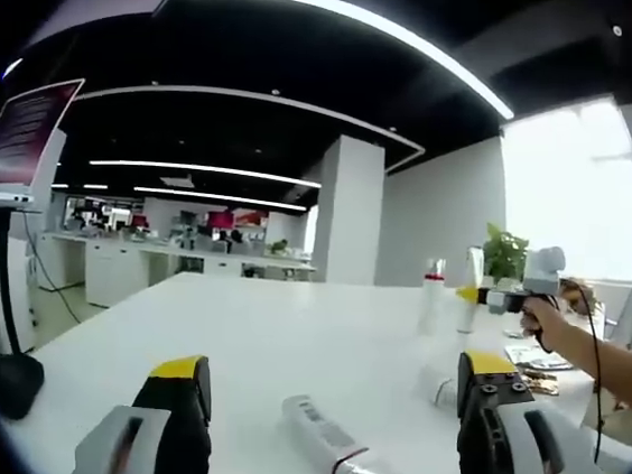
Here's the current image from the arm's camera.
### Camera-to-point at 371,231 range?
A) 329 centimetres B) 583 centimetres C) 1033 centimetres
A

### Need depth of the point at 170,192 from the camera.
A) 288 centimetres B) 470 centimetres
B

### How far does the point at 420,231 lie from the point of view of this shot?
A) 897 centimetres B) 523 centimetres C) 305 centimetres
C

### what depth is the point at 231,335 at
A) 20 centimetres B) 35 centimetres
B

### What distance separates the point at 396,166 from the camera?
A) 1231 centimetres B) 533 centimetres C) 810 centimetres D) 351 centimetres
D

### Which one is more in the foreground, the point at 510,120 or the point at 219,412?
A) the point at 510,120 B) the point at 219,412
B

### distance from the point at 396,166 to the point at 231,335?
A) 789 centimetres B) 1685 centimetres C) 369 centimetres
C

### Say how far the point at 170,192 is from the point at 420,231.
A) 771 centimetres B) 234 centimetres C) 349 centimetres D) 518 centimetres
D

